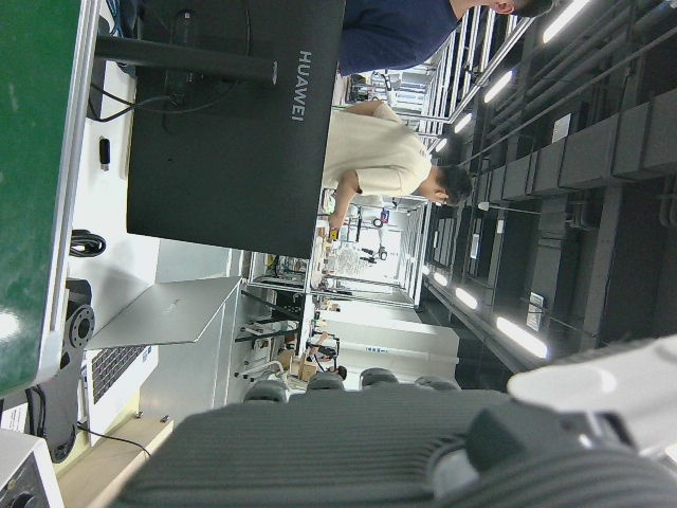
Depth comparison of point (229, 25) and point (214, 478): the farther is point (229, 25).
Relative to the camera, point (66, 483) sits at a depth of 80.8 centimetres.
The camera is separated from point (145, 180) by 77.5 centimetres.
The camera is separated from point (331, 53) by 72.2 centimetres.
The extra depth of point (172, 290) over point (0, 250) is 71.6 centimetres.
